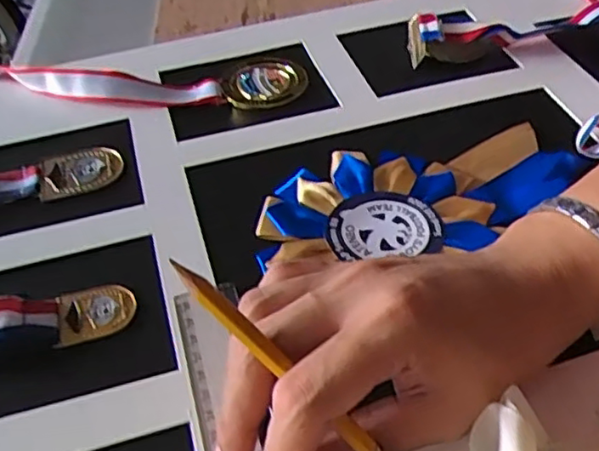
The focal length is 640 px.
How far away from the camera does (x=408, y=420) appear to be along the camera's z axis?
0.756ft

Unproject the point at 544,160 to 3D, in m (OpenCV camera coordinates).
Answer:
(0.141, -0.038, 0.366)

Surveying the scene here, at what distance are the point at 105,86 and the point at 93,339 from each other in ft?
0.649

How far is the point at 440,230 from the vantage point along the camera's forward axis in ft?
1.078

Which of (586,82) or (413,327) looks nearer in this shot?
(413,327)

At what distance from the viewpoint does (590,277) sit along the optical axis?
25.0cm

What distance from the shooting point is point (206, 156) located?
387mm

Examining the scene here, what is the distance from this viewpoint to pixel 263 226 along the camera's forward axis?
0.337m

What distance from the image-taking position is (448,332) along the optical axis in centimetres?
21.7

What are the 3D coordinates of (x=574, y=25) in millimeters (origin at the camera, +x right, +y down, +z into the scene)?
(197, -143, 456)

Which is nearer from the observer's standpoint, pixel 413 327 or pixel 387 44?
pixel 413 327

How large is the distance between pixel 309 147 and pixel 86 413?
202 millimetres

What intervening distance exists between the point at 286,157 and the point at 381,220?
0.086 m

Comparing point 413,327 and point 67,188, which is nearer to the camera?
point 413,327

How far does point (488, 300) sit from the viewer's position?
0.227 metres

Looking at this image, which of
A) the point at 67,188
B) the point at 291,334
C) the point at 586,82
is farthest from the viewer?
the point at 586,82

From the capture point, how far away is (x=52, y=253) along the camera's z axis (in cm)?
33.9

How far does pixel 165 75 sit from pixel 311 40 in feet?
0.422

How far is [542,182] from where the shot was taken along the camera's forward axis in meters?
0.345

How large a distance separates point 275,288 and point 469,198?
147 mm

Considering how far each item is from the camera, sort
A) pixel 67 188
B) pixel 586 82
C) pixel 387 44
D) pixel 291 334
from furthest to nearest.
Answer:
pixel 387 44, pixel 586 82, pixel 67 188, pixel 291 334

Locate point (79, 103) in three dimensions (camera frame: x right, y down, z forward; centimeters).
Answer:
(-14.6, -8.1, 43.4)

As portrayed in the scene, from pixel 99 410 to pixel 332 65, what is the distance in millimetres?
365
